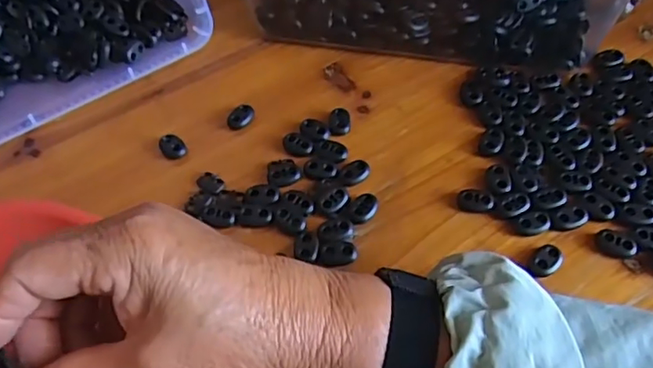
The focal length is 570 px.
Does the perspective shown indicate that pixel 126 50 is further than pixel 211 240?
Yes

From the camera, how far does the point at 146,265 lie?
0.20 m

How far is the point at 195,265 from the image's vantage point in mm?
208

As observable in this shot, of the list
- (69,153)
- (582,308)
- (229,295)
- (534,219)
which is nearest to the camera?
(229,295)

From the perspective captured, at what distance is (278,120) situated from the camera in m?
0.40

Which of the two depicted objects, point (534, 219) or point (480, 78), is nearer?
point (534, 219)

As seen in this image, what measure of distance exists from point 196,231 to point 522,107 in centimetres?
26.0

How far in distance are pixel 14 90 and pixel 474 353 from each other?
1.248 ft

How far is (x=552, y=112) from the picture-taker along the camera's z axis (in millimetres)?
388

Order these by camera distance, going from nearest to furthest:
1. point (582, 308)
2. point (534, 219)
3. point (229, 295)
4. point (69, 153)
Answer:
point (229, 295)
point (582, 308)
point (534, 219)
point (69, 153)

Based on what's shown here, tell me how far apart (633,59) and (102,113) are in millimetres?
391

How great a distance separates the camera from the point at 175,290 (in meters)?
0.20

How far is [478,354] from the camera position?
220 millimetres

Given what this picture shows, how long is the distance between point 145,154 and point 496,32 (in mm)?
266

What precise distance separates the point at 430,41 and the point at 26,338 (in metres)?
0.32

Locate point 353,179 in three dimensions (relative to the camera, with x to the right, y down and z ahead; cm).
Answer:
(1.7, -0.3, 36.6)

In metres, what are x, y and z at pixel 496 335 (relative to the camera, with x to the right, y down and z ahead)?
(0.066, 0.059, 0.221)

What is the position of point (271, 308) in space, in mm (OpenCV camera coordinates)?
(-21, 47, 215)

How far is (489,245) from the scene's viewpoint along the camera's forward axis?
0.34 meters

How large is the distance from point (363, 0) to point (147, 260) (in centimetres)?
30.1

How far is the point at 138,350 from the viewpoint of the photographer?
20.4 centimetres

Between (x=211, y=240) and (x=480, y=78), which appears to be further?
(x=480, y=78)

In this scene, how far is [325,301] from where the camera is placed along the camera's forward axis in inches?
8.88
